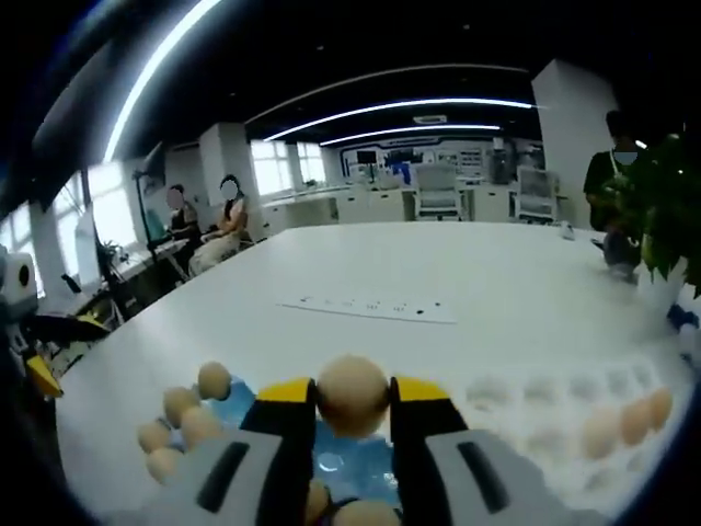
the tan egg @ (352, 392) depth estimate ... 9.5 centimetres
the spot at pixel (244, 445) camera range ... 4.7 centimetres
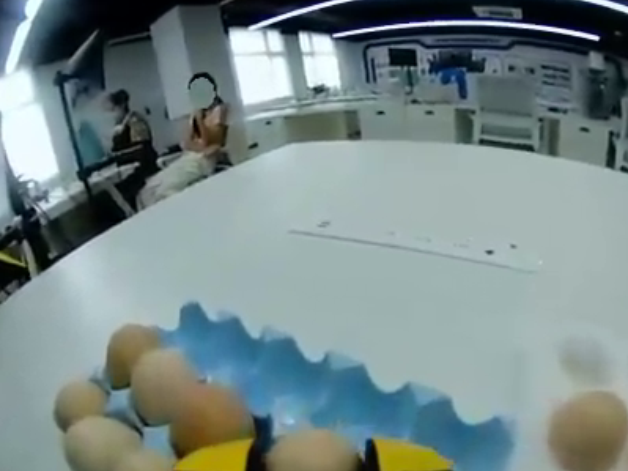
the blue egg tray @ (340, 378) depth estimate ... 15.8 centimetres
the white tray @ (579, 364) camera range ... 13.3 centimetres
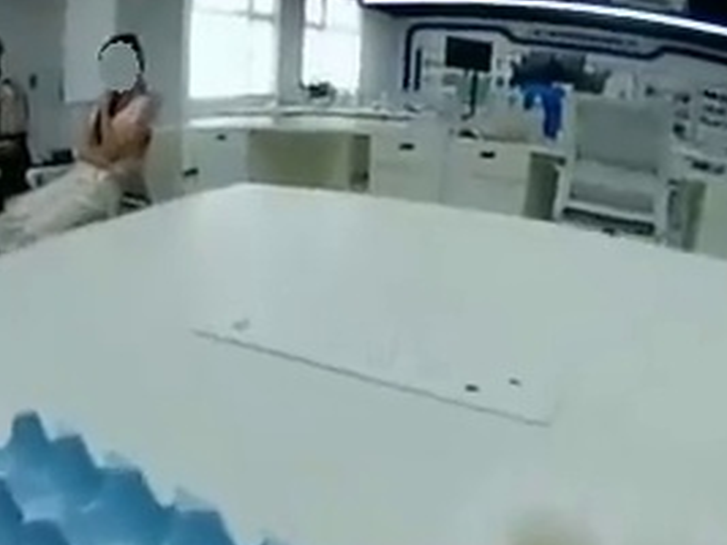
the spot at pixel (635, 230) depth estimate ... 223.0 centimetres
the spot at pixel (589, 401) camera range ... 36.1 centimetres
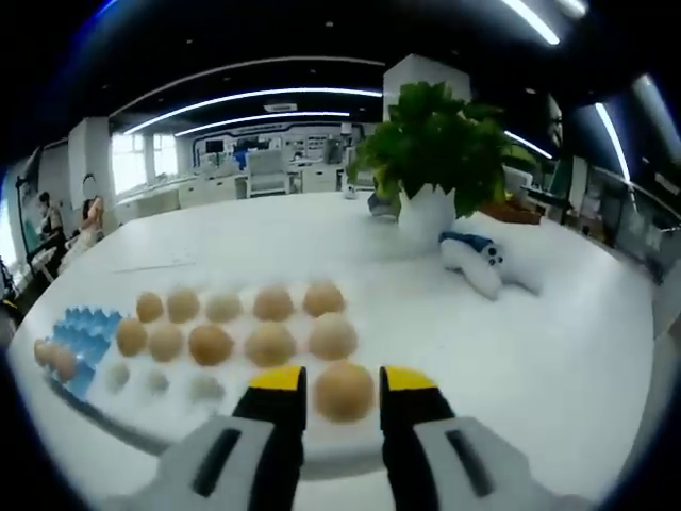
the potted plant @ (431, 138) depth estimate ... 29.9 centimetres
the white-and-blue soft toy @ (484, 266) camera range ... 29.7 centimetres
